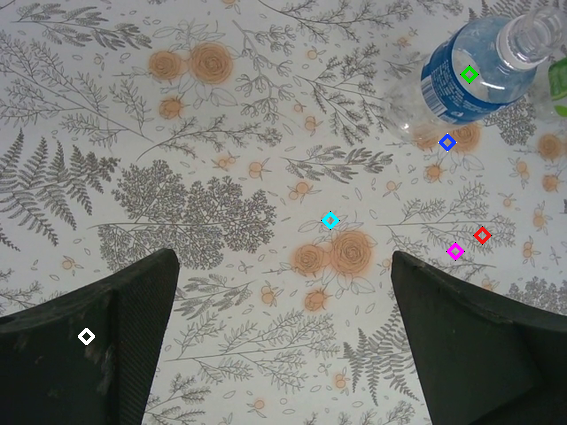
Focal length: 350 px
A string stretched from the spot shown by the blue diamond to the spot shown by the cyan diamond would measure 150 millimetres.
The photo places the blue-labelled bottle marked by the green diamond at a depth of 228 millimetres.
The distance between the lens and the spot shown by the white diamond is 81 millimetres.
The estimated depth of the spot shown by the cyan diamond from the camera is 333 millimetres.
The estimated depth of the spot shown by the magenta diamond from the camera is 353 millimetres.
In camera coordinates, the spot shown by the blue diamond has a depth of 355 millimetres.
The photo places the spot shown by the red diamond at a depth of 358 millimetres.
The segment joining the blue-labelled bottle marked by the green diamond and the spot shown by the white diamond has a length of 257 millimetres.
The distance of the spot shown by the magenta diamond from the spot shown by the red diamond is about 35 millimetres.
